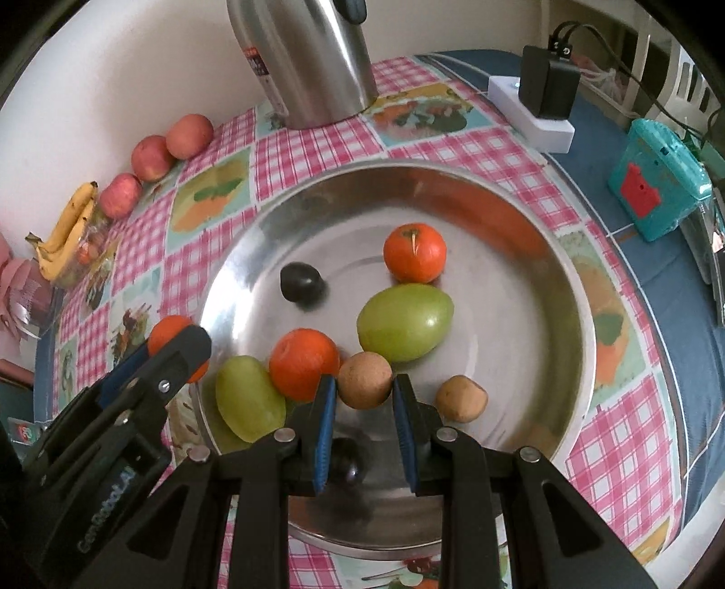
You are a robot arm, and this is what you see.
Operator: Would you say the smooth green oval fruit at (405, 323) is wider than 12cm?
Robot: no
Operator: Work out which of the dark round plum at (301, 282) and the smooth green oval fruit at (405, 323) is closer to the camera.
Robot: smooth green oval fruit
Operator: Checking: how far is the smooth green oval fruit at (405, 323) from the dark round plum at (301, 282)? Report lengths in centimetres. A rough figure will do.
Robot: 7
